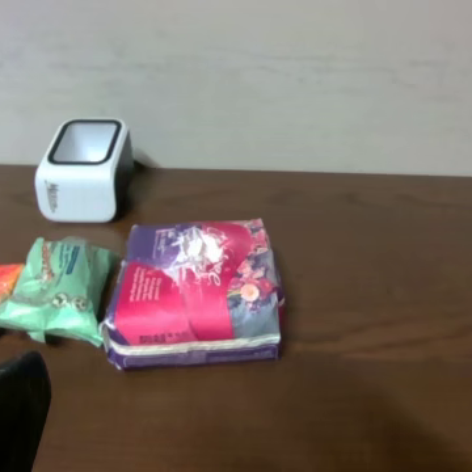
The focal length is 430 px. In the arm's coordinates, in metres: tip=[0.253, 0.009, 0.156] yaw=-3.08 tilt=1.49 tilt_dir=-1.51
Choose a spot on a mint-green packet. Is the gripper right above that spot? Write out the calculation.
Mint-green packet: at (49, 307)
Going straight down, the gripper lands: below the picture
Error right in the picture ~ -0.155 m
Error up in the picture ~ 0.181 m
Picture right, in the arm's axes = (cos(yaw), sin(yaw)) = (cos(-3.08), sin(-3.08)) = (-0.998, -0.062)
Picture up, in the arm's axes = (-sin(yaw), cos(yaw)) = (0.062, -0.998)
Move = error right * picture right + error up * picture up = -0.155 * (-0.998, -0.062) + 0.181 * (0.062, -0.998) = (0.166, -0.171) m
Target = tip + move = (0.253, 0.009) + (0.166, -0.171) = (0.419, -0.162) m
Length of the move = sqrt(0.166**2 + (-0.171)**2) = 0.238 m
Lined up (within 0.02 m)? 0.238 >= 0.02, so no
